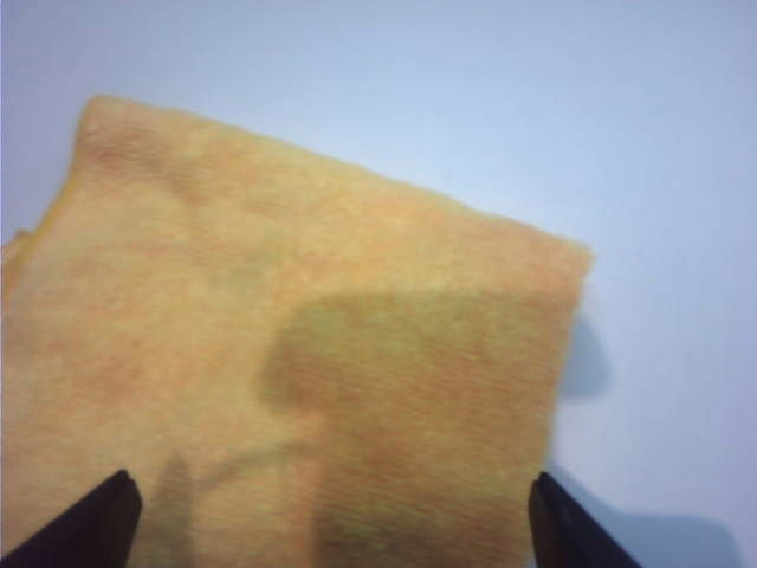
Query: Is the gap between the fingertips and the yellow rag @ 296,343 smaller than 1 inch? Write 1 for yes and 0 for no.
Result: 0
